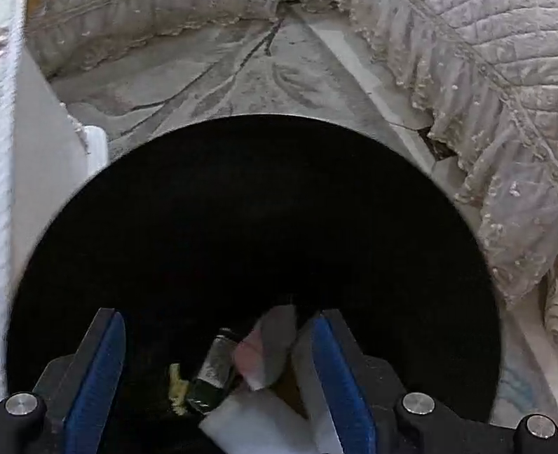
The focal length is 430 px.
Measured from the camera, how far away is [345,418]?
0.09m

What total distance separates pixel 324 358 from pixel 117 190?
0.445 ft

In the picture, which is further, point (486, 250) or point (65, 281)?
point (486, 250)

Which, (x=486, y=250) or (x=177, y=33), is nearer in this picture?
(x=486, y=250)

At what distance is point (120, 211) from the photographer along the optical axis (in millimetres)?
201

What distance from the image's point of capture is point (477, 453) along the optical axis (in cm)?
7.2

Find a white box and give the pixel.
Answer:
(265, 443)

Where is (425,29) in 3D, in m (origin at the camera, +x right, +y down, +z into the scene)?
(0.248, -0.312, 0.622)

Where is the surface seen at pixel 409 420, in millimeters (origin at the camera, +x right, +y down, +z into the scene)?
(27, 38, 77)

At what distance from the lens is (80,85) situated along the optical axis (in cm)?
93.6

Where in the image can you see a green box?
(212, 376)

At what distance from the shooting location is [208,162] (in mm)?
209

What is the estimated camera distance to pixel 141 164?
19.8 centimetres

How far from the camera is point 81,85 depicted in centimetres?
93.6

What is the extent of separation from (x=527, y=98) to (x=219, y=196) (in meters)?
0.43

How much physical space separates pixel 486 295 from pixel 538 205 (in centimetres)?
40.1

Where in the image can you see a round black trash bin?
(258, 204)

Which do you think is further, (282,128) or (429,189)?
(282,128)

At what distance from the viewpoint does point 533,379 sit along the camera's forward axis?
55.0cm

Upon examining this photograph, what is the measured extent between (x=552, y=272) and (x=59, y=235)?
62.7cm
